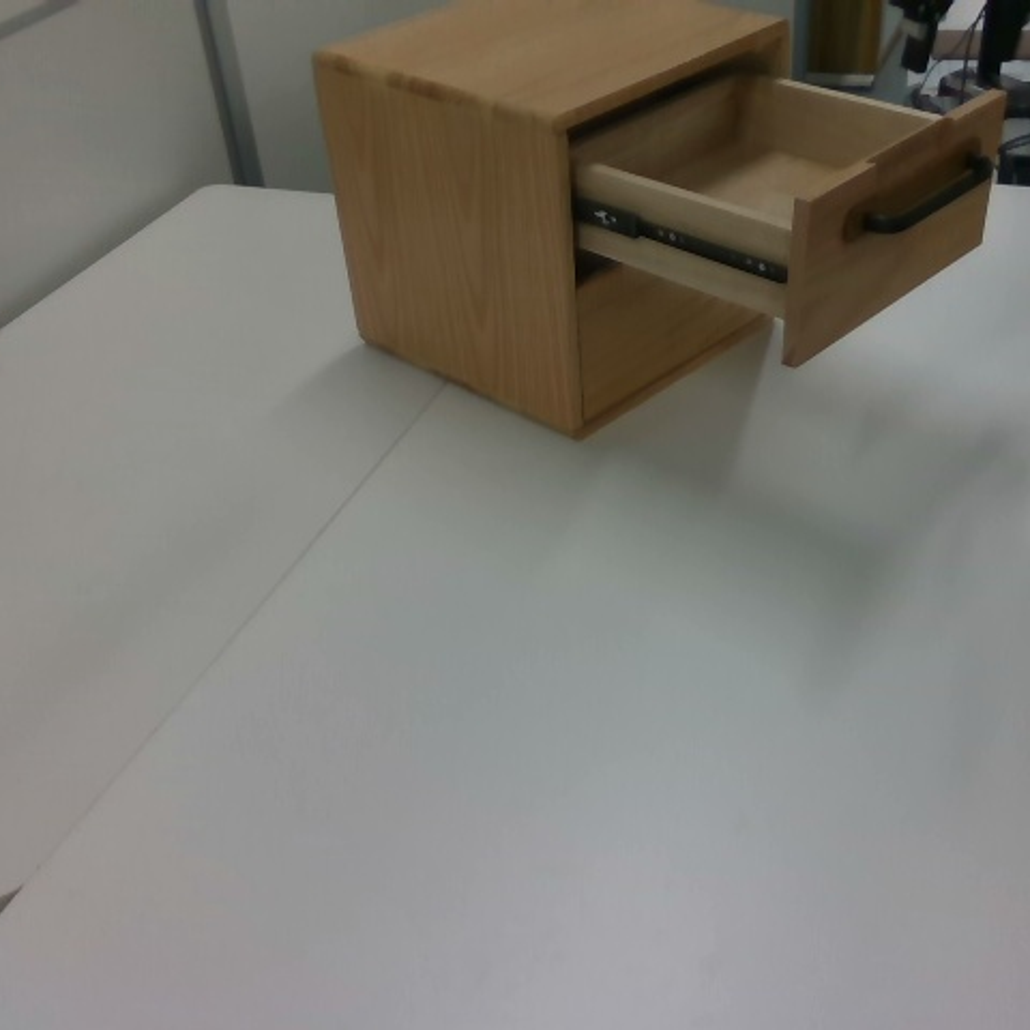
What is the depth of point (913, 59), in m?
0.957
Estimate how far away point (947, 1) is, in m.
0.933
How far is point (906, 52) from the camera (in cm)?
96.3
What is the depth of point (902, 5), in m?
0.930
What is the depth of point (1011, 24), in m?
0.994
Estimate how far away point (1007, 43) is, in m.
1.002
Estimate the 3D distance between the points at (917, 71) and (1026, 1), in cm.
10.1
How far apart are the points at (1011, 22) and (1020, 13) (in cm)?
1.0
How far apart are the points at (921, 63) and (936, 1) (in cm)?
4.5
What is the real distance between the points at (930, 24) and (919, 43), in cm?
1.5
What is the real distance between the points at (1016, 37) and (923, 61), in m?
0.093
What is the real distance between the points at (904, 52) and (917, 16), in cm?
3.8
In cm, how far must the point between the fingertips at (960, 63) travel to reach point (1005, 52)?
4.4
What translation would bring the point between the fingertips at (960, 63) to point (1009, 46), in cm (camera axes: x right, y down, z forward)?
4.1, -1.6, 0.9
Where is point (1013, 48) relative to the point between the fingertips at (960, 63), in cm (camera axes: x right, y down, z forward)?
4.3, -1.4, 0.6
